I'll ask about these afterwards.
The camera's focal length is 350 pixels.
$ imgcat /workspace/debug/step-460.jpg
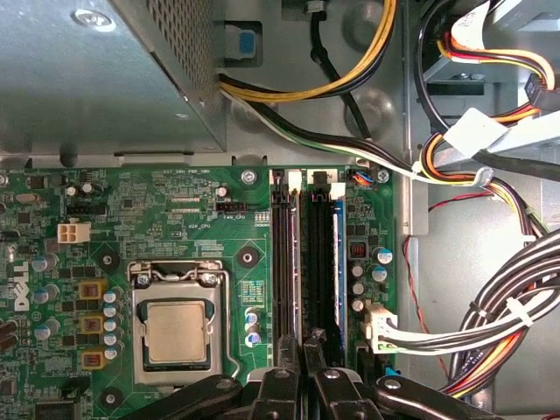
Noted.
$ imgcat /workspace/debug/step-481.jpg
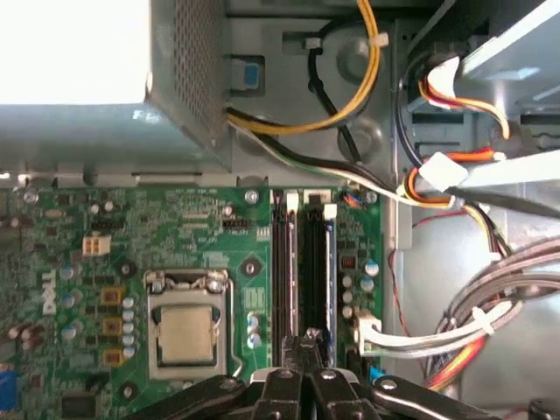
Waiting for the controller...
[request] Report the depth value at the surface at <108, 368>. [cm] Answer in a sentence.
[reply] The surface at <108, 368> appears at a camera distance of 21 cm.
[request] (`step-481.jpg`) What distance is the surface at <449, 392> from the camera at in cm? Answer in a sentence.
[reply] As far as I can tell, the surface at <449, 392> is 16 cm from the camera.
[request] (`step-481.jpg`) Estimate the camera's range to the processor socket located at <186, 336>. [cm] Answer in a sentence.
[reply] The image puts the processor socket located at <186, 336> at a depth of 20 cm.
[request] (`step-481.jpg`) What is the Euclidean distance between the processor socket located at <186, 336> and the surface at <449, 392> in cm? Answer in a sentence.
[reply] The surface at <449, 392> lies at a distance from the processor socket located at <186, 336> of about 14 cm.
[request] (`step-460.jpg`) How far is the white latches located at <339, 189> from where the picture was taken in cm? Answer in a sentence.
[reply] The scene depth at the white latches located at <339, 189> is 17 cm.
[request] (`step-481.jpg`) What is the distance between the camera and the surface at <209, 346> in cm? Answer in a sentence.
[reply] The camera is separated from the surface at <209, 346> by 21 cm.
